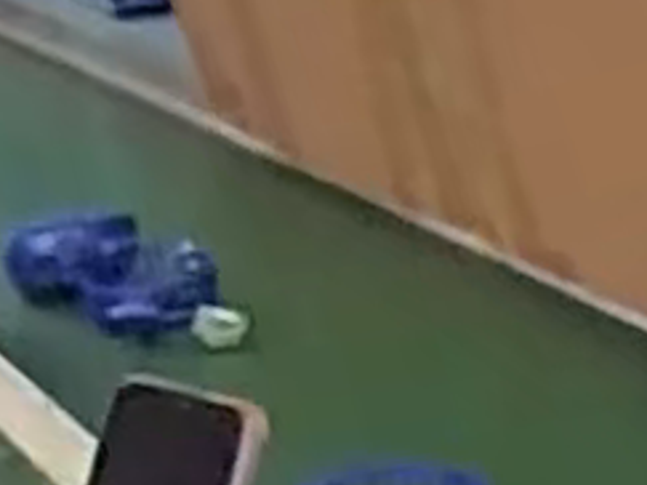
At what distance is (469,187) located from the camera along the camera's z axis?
53.36 inches

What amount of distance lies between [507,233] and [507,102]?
0.11 m

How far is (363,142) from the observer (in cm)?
146.3

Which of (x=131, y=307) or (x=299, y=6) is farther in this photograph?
(x=299, y=6)

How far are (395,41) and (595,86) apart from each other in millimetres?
215

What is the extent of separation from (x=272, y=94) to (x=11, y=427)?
57.1 cm

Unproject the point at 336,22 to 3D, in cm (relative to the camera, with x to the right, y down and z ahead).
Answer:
(0.9, -15.4, 141.1)

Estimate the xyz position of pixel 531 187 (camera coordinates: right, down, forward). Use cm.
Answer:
(13.3, -3.5, 128.7)

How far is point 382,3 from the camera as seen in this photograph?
1.33 meters

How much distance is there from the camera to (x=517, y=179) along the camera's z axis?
4.257 feet

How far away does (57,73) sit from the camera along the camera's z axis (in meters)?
2.02

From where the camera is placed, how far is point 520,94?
124.1cm

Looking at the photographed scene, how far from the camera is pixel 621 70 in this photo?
113.6 cm

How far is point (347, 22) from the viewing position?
4.551 feet

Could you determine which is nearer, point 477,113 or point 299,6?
point 477,113

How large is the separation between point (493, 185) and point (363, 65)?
136 millimetres

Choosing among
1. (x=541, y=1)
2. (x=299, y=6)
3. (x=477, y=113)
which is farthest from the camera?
(x=299, y=6)

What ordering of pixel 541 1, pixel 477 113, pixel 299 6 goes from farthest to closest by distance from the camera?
pixel 299 6 → pixel 477 113 → pixel 541 1

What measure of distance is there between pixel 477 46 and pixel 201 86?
2.001 feet

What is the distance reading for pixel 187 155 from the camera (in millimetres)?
1811

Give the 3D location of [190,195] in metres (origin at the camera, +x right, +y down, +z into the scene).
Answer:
(-0.119, -0.042, 1.824)

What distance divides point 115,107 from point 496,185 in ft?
2.18
